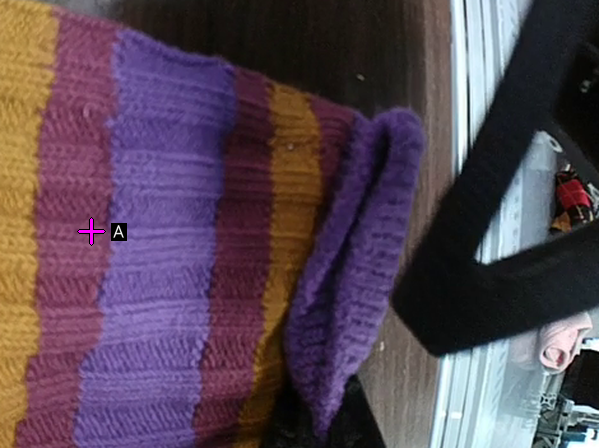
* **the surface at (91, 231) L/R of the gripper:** left
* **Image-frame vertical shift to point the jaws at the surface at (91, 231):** up
